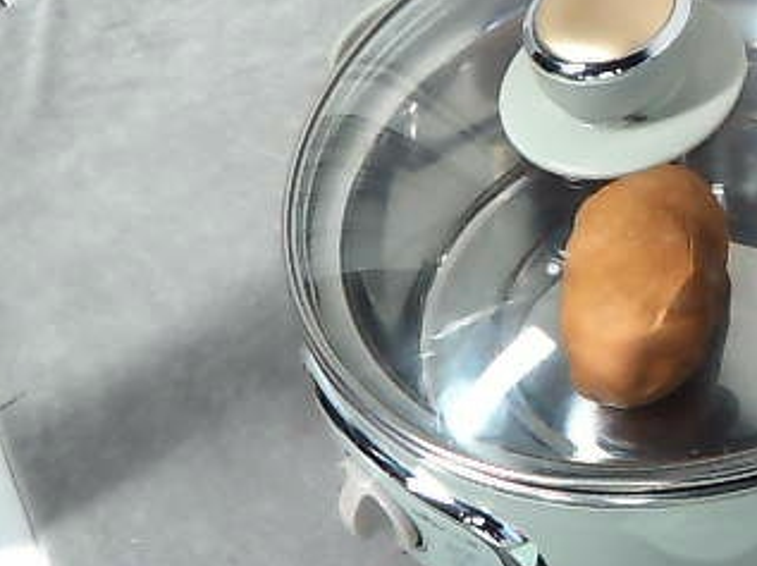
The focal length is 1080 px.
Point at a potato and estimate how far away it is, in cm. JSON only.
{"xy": [645, 256], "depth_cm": 36.3}
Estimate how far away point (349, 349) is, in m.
0.356
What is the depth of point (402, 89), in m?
0.412
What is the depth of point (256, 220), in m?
0.576
